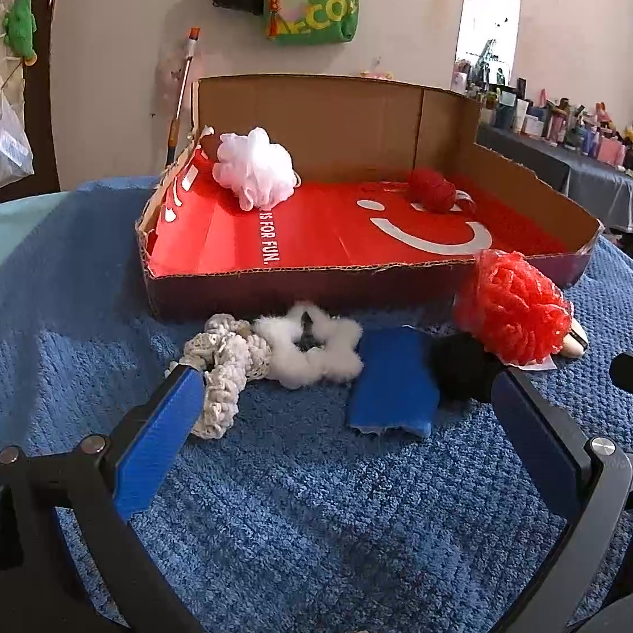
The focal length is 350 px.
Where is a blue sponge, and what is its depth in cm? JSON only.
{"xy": [394, 392], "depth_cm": 16.6}
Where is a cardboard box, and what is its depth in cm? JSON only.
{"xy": [344, 128], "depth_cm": 40.9}
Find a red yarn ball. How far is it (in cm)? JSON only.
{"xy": [508, 305], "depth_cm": 16.4}
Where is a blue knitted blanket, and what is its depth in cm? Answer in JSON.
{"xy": [296, 528], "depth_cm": 11.1}
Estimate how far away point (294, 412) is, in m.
0.160
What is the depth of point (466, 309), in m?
0.187
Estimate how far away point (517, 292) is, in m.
0.165
